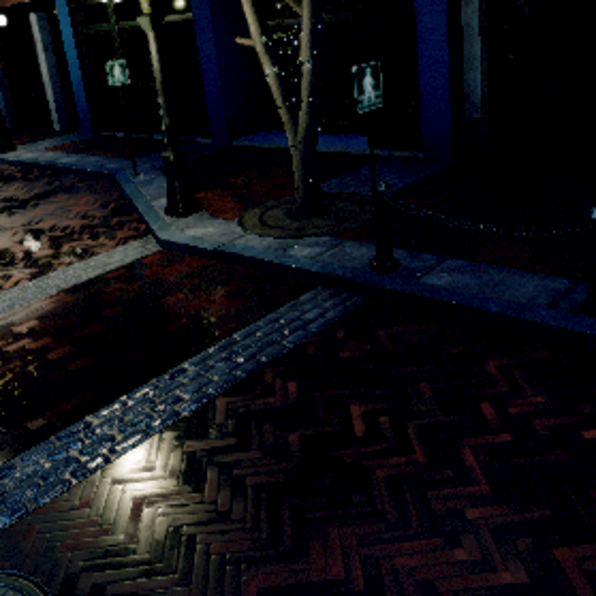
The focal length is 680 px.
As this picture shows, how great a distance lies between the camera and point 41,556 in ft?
12.7

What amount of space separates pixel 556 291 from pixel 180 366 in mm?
3199

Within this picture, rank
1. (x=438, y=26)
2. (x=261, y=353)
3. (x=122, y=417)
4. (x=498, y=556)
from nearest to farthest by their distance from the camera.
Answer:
(x=498, y=556)
(x=122, y=417)
(x=261, y=353)
(x=438, y=26)

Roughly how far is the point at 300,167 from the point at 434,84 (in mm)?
3079

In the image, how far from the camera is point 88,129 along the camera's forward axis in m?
16.7

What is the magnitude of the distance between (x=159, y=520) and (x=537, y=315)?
10.7 ft

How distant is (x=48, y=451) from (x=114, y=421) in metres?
0.49

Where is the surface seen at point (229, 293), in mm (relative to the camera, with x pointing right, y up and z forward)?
(-703, 75, 6890)

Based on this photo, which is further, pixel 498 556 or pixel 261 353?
pixel 261 353

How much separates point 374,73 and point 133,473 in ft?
12.4

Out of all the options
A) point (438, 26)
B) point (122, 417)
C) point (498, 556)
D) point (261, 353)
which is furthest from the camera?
point (438, 26)

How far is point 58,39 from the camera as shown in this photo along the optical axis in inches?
706

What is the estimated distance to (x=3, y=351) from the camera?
6.22m

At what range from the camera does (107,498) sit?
4.24 metres

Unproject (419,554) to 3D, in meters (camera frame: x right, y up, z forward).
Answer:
(0.60, -1.27, 3.62)

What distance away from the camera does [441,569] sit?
3.52m

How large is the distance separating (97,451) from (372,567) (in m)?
2.06

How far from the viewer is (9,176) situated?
45.2 feet

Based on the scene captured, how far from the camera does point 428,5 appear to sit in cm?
955

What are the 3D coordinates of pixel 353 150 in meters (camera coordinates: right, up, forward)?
(0.93, 2.58, 11.58)

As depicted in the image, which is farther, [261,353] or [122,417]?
[261,353]

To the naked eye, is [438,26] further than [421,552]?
Yes

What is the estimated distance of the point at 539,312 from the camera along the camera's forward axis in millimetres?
5516
